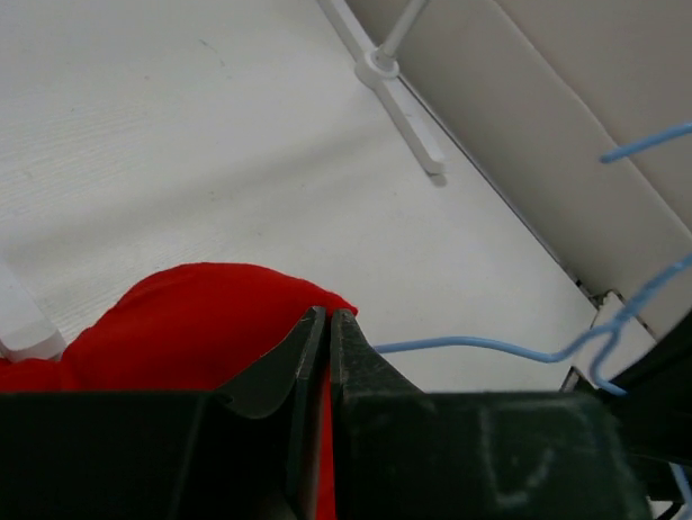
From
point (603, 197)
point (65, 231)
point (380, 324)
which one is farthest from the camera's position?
point (603, 197)

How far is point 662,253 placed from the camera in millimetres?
610

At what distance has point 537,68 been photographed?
23.80 inches

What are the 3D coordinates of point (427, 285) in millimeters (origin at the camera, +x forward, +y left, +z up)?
(502, -92, -29)

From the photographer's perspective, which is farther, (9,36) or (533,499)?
(9,36)

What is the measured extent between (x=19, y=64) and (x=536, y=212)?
2.199 feet

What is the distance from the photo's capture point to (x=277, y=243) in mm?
431

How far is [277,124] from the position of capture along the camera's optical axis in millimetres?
506

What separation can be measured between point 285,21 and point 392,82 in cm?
16.7

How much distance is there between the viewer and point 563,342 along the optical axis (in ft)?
1.879

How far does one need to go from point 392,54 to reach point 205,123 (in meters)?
0.286

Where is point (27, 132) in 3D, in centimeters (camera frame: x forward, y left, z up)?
(36.4, 26.5, 10.6)

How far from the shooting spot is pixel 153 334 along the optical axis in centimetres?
16.4

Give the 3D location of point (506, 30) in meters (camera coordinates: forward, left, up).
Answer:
(0.607, -0.221, 0.315)

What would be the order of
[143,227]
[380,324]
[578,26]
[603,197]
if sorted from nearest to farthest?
1. [143,227]
2. [380,324]
3. [578,26]
4. [603,197]

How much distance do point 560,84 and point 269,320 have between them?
0.597 m

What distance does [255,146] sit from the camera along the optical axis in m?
0.475

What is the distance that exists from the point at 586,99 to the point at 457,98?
0.608 ft

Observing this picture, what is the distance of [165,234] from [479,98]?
51.3 cm

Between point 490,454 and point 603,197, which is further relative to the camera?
point 603,197

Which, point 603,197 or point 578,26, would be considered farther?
point 603,197

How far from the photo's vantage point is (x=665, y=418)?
0.188 meters

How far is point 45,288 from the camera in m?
0.316
